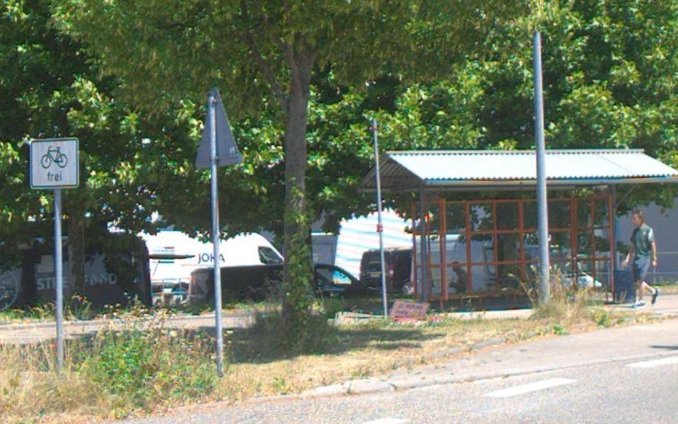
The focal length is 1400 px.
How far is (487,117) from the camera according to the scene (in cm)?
2971

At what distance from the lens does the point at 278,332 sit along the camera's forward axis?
1991 cm

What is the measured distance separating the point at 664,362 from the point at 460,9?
15.7ft

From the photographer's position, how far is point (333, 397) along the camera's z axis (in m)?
12.6

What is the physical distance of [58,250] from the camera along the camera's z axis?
30113 mm

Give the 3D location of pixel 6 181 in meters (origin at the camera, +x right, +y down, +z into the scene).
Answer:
(-6.21, -0.56, 25.67)

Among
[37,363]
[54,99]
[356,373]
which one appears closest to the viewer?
[37,363]

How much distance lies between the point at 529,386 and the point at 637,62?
17.5 meters

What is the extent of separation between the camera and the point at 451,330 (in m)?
19.5

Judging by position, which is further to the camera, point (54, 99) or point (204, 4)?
point (54, 99)

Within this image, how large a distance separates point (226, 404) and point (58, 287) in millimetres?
18532

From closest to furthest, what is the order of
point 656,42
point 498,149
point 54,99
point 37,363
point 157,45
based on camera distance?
1. point 37,363
2. point 157,45
3. point 54,99
4. point 498,149
5. point 656,42

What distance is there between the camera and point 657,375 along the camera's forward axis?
14280 mm

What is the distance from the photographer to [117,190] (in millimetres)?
25032

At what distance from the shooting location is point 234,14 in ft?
53.2

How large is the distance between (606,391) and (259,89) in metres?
7.71

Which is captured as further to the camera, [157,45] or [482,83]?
[482,83]

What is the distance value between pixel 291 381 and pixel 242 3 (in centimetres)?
494

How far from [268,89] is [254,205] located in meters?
9.36

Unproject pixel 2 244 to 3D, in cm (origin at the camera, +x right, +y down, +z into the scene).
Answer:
(-704, 64, 2879)

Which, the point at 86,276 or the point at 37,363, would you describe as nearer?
the point at 37,363

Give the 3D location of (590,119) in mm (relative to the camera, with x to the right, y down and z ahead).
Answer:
(4919, -1720, 28015)

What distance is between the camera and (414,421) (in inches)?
448
